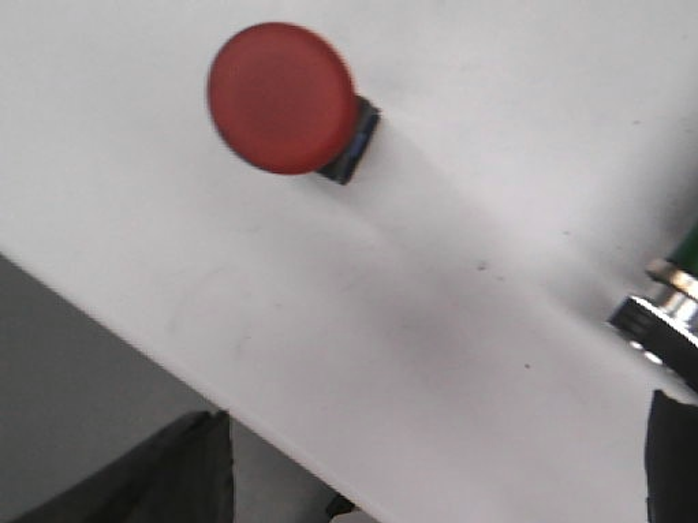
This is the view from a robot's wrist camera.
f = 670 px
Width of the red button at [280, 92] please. 0.039 m
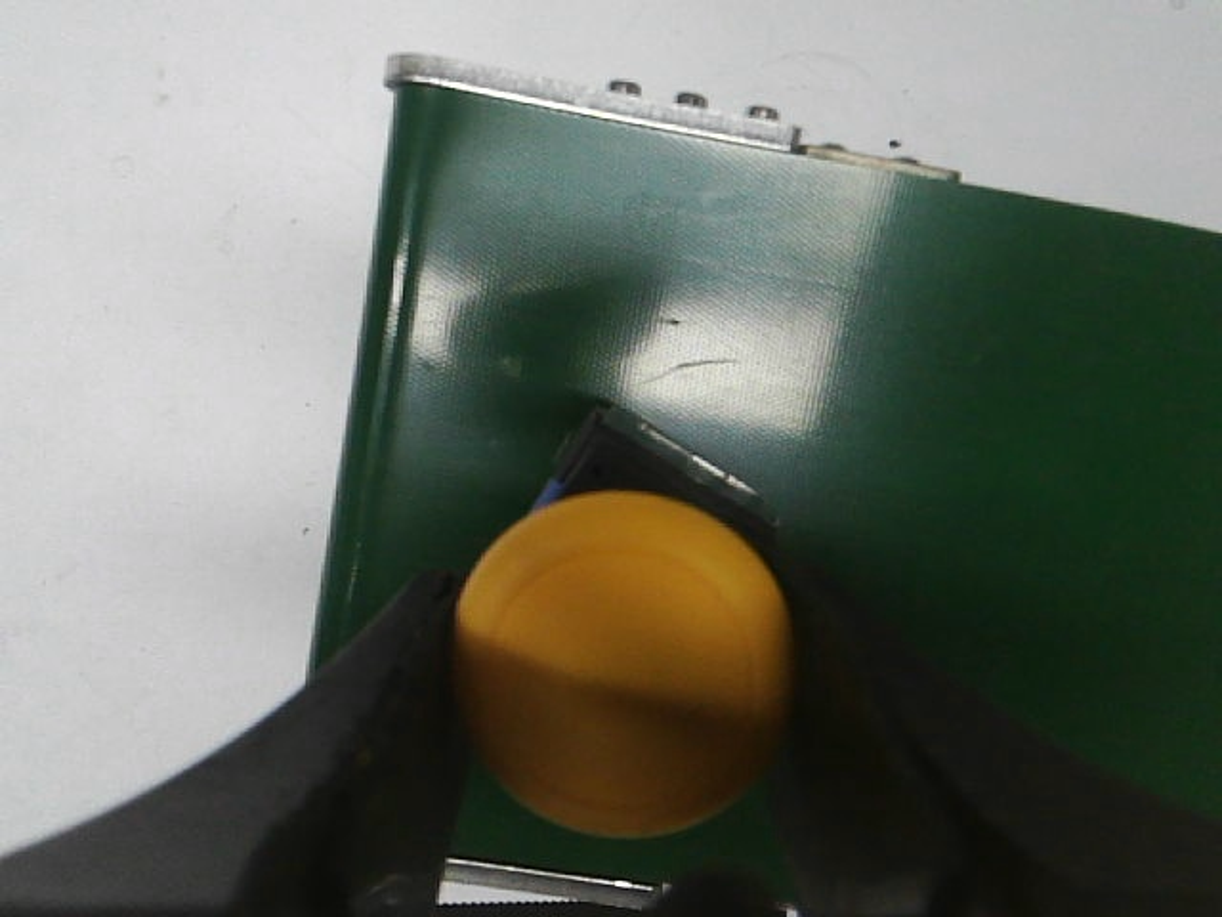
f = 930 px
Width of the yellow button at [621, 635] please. 0.039 m
